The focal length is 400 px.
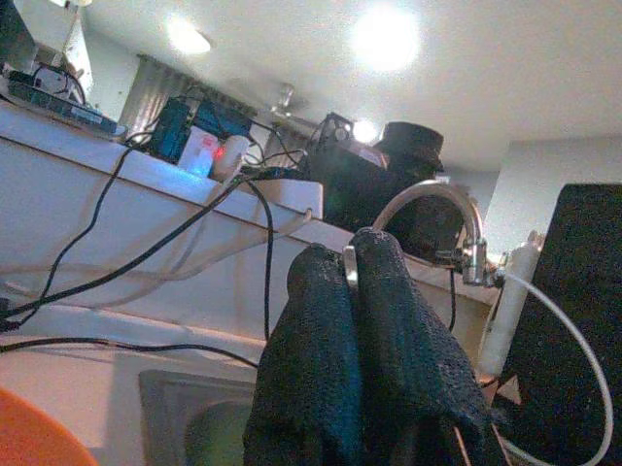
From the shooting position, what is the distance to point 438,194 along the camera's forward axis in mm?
511

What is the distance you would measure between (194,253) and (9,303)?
20.0 centimetres

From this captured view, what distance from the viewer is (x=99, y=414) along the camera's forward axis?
1.159ft

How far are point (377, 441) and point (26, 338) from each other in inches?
19.21

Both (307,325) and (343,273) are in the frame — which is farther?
(343,273)

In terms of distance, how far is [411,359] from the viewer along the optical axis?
0.061 metres

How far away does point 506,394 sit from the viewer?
66.7cm

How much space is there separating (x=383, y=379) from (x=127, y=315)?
0.503 meters

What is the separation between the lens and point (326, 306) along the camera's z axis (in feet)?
0.237

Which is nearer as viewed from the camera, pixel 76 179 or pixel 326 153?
pixel 76 179

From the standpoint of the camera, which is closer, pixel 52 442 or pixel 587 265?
pixel 52 442

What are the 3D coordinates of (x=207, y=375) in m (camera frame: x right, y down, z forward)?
(-0.139, 0.174, 0.498)

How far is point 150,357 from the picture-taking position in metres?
0.486

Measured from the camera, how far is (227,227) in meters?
0.526

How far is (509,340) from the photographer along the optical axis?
2.300 feet

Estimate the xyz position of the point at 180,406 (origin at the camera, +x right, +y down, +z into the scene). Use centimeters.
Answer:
(-14.5, 17.8, 41.5)

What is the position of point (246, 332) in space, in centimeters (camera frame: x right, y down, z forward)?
(-10.3, 13.9, 57.7)

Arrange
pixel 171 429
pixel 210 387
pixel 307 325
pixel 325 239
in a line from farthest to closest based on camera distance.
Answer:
pixel 325 239 > pixel 210 387 > pixel 171 429 > pixel 307 325

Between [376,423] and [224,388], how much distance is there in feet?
1.525

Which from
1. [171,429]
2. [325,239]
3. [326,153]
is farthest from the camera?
[326,153]

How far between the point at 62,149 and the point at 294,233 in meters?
0.300

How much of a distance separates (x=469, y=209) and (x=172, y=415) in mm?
401

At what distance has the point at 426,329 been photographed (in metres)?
0.066
